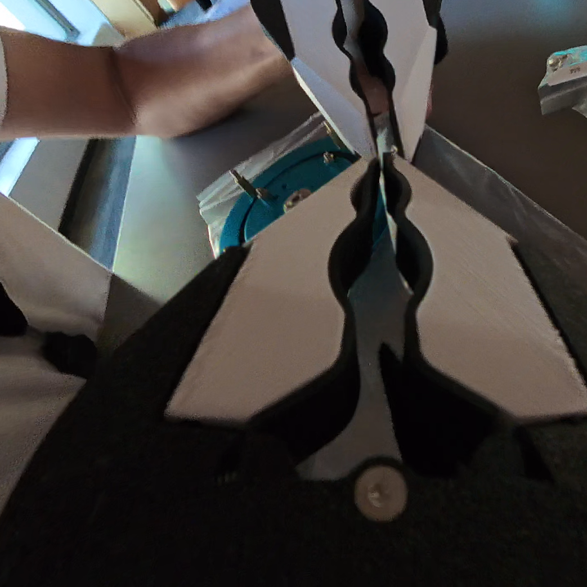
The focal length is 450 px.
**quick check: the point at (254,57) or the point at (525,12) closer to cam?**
the point at (525,12)

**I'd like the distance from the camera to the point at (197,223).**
383 millimetres

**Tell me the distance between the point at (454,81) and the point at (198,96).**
241 millimetres

